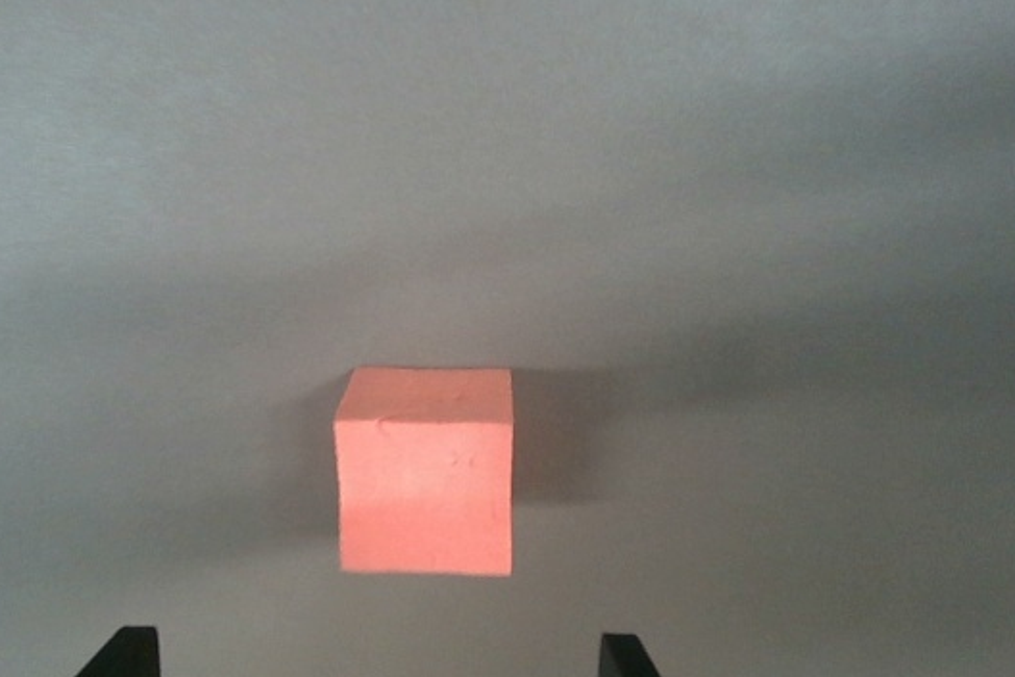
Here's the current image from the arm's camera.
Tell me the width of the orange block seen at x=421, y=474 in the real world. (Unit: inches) 2.3
